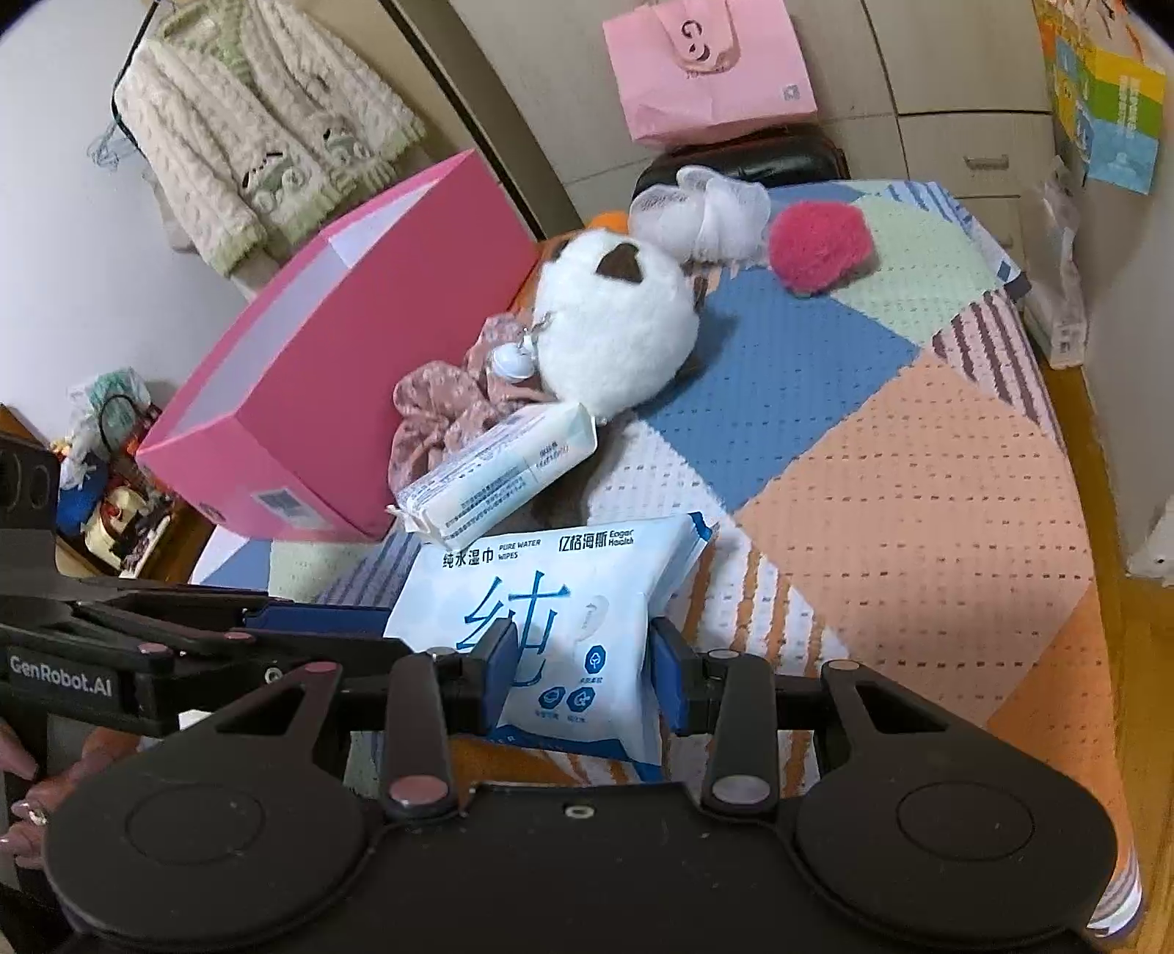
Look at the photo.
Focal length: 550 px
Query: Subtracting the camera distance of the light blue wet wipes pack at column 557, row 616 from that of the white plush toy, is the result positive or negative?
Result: Positive.
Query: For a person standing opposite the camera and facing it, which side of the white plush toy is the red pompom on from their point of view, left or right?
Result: Left.
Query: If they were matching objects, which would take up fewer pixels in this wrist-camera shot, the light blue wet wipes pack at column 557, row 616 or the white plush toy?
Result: The white plush toy.
